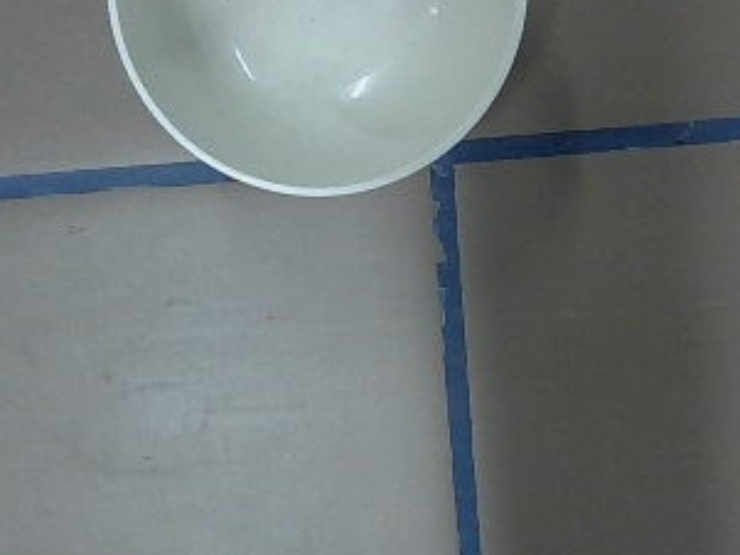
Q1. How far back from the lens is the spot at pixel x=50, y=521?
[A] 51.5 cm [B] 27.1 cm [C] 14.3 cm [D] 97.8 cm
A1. [A] 51.5 cm

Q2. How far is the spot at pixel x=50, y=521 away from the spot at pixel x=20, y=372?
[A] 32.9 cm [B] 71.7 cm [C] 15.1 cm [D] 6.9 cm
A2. [D] 6.9 cm

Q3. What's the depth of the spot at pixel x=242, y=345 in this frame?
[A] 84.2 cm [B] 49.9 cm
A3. [B] 49.9 cm

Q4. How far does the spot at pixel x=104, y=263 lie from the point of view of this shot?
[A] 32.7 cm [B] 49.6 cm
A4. [B] 49.6 cm

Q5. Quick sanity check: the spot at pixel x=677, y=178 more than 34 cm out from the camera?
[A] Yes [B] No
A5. [A] Yes

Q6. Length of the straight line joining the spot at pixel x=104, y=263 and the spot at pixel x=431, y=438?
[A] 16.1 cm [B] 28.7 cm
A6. [A] 16.1 cm

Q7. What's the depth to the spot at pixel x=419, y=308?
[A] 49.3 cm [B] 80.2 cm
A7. [A] 49.3 cm

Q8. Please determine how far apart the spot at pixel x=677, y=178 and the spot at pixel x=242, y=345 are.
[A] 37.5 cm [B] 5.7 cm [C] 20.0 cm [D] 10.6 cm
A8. [C] 20.0 cm

